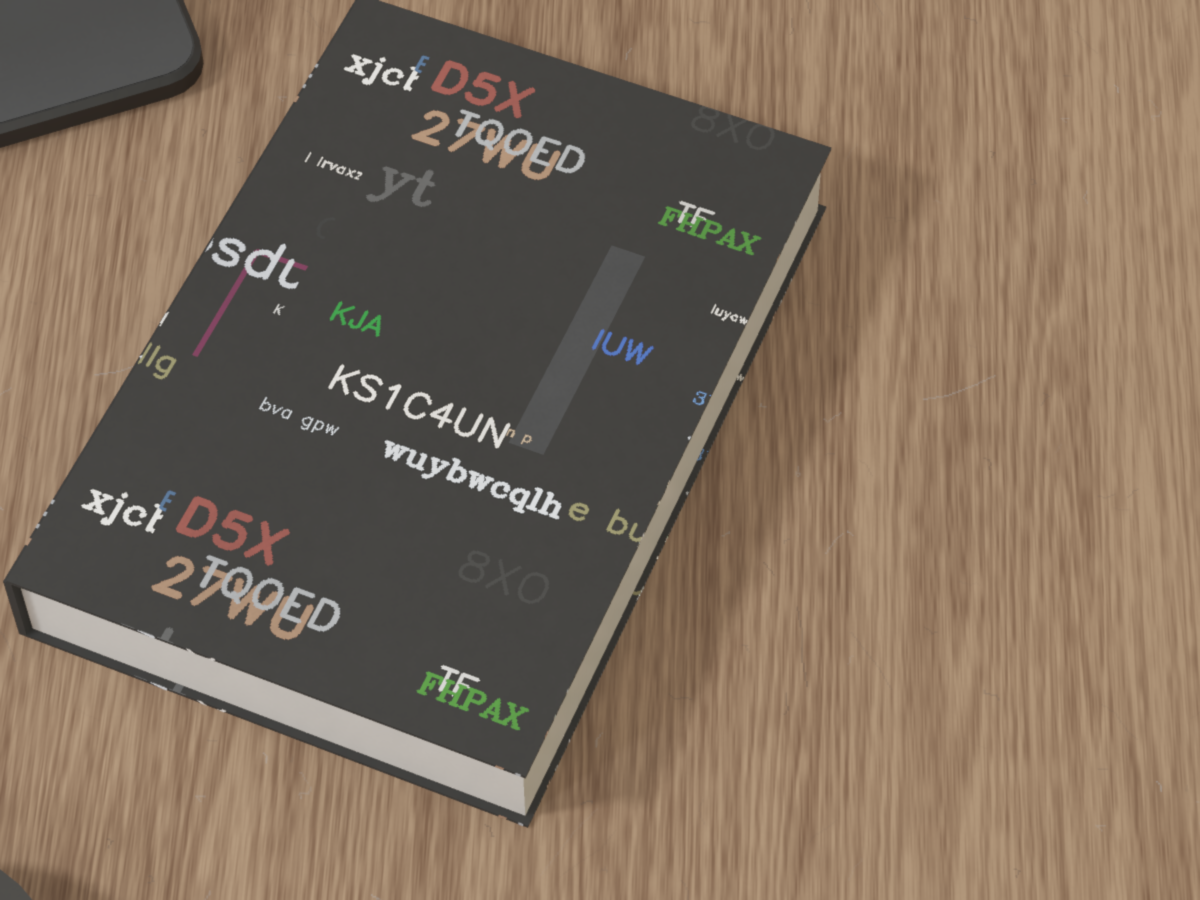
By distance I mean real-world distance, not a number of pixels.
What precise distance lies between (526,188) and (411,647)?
0.122m

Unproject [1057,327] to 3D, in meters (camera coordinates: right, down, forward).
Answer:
(0.105, -0.028, 0.752)

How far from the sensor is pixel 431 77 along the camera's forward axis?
76.3 centimetres

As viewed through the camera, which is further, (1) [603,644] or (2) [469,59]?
(2) [469,59]

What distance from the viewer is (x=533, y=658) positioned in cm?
67.8

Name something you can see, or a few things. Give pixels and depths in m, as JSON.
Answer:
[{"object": "book", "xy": [427, 406], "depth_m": 0.713}]

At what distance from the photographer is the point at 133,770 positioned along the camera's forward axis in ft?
2.267

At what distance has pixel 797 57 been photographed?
0.796 metres

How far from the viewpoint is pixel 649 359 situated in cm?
71.9

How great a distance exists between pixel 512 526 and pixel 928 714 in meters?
0.097

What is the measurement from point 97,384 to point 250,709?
0.094 m

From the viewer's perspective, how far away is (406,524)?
2.285 ft

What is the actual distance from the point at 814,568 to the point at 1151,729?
0.081 m

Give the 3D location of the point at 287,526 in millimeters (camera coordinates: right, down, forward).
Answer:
(-67, 16, 696)

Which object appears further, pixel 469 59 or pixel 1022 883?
pixel 469 59

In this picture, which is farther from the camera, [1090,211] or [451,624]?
[1090,211]

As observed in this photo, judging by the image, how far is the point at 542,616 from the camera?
26.93 inches

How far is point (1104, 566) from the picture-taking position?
0.717 meters
